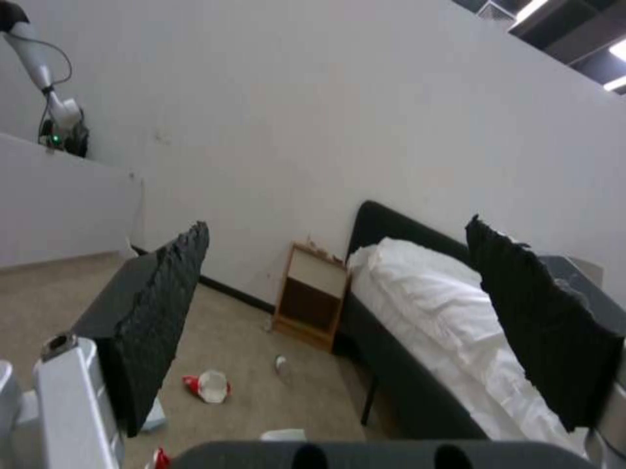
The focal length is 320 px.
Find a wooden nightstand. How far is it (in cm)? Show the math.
Position in the image: (307, 313)
Opposite edges: (282, 289), (341, 304)
Size in pixels = sqrt((341 - 282)^2 + (304 - 289)^2) = 61 px
True size: about 39.3 cm
Depth = focal length * true size / size in pixels = 320 * 39.3 / 61 = 206.2 cm
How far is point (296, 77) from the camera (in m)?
2.241
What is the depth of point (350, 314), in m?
1.906
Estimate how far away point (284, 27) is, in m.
2.211
